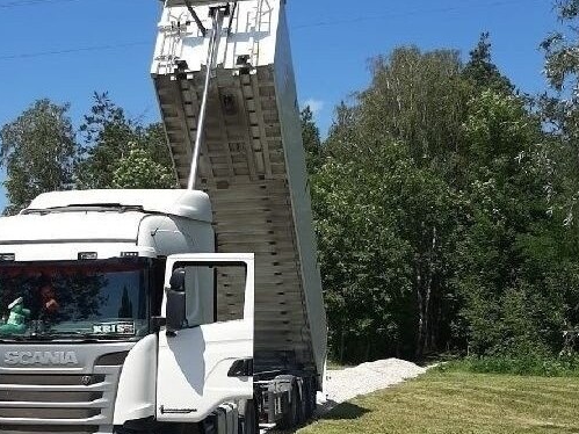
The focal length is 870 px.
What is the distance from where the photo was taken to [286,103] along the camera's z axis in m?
13.6

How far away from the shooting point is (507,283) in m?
38.9

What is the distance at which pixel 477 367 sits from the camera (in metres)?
31.4

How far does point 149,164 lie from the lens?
4038cm

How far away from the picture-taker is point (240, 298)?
9.88 metres

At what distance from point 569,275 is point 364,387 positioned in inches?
563

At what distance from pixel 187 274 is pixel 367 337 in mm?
29339

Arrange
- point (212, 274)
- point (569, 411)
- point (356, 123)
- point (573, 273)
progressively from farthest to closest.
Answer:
point (356, 123) > point (573, 273) > point (569, 411) > point (212, 274)

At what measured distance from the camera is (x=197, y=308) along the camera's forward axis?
9.49 meters

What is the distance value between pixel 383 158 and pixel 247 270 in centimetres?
3269

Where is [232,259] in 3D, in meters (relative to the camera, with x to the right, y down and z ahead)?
(-0.61, 0.45, 9.33)

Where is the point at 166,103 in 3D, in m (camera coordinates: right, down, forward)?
(-1.88, -1.73, 13.30)

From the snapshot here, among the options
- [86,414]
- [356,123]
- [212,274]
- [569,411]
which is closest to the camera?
[86,414]

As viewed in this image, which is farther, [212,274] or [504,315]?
[504,315]

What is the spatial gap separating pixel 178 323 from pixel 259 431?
14.8 feet

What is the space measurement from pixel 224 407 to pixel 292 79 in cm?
656

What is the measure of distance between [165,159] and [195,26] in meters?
34.5

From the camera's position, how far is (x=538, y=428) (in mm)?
15505

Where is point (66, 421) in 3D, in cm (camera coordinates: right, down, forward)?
(-211, 194, 819)

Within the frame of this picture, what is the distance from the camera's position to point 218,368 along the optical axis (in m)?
9.24

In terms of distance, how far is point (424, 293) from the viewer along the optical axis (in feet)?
146

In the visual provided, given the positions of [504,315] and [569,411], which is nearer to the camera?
[569,411]

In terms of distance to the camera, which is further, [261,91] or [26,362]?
[261,91]
